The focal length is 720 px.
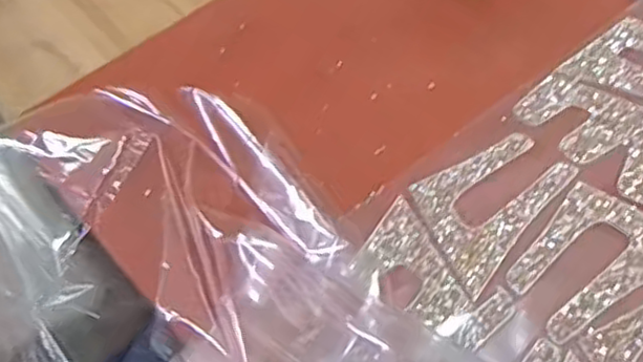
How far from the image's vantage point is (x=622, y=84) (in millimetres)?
708

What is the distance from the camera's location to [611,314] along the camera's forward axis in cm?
57.7

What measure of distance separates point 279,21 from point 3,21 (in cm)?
37.5

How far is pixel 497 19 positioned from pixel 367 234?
1.004 ft

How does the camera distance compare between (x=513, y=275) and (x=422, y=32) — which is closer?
(x=513, y=275)

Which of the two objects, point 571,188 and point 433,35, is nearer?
point 571,188

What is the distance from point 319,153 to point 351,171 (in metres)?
0.04

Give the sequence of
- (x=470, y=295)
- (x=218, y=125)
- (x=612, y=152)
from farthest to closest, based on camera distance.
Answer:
(x=612, y=152) > (x=470, y=295) > (x=218, y=125)

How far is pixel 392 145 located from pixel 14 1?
1.793 feet

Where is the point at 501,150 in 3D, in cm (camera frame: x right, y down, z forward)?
(17.1, -2.9, 67.7)

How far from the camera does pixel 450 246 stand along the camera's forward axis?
627mm

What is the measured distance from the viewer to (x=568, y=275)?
59.9 cm

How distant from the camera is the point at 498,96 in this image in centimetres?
71.7

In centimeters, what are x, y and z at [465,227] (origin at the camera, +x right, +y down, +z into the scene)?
(12.7, 4.1, 63.5)

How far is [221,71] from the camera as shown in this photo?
0.77 meters

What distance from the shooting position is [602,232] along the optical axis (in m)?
0.62

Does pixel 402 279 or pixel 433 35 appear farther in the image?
pixel 433 35

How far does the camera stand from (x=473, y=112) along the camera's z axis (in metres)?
0.71

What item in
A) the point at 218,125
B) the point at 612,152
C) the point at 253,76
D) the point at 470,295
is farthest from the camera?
the point at 253,76

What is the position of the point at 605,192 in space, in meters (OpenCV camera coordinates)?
(0.256, 0.011, 0.639)

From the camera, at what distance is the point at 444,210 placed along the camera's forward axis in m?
0.65

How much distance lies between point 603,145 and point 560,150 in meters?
0.04

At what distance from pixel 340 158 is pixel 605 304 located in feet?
0.88
